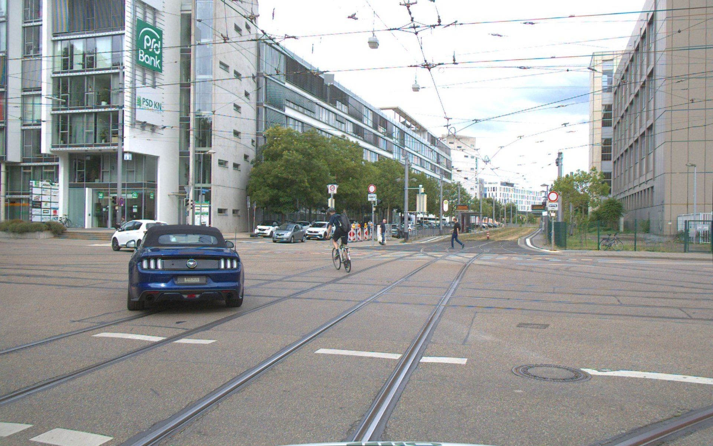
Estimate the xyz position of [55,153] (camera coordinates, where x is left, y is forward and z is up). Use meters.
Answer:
(27.81, 54.40, 5.69)

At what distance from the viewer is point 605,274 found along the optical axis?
18.6 metres

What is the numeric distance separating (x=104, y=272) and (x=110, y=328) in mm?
10054

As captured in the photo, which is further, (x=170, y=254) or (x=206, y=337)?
(x=170, y=254)

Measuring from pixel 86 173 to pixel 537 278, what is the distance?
49.9 m

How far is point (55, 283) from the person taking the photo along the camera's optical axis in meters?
14.4

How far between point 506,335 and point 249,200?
49439 millimetres

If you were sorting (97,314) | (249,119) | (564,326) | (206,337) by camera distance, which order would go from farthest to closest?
1. (249,119)
2. (97,314)
3. (564,326)
4. (206,337)

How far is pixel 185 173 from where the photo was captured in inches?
2327

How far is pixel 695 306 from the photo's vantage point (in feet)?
37.6

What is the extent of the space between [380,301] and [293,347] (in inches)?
176

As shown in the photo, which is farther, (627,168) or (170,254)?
(627,168)

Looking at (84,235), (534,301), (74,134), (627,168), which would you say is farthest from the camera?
(627,168)

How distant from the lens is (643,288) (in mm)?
14765

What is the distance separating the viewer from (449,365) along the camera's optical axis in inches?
256

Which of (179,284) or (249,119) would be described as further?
(249,119)

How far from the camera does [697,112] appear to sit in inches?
1822

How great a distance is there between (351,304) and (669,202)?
141ft

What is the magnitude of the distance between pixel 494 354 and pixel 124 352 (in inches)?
170

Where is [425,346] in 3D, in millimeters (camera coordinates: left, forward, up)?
(-775, 7379, -1488)

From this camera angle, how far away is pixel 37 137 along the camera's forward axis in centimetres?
5953

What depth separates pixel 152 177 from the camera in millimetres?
54529

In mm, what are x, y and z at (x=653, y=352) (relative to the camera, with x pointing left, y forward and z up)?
(-3511, 7230, -1524)
